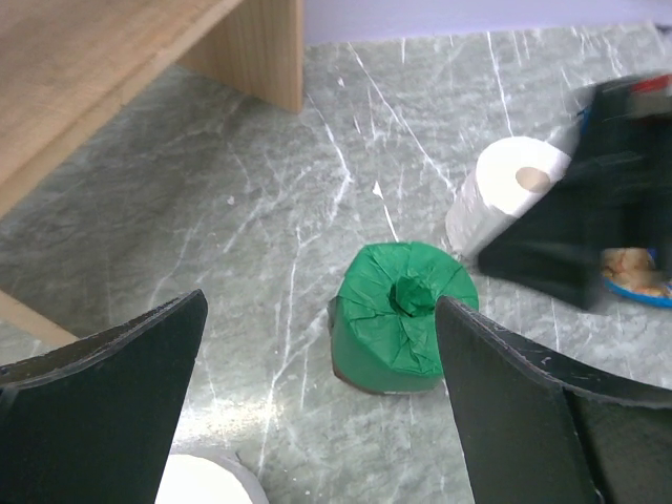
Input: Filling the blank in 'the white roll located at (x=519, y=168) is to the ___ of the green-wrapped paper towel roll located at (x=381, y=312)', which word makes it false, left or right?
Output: left
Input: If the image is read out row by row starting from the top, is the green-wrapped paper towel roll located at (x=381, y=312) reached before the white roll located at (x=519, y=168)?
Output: no
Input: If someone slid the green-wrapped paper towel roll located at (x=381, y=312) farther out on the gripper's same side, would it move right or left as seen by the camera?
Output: right
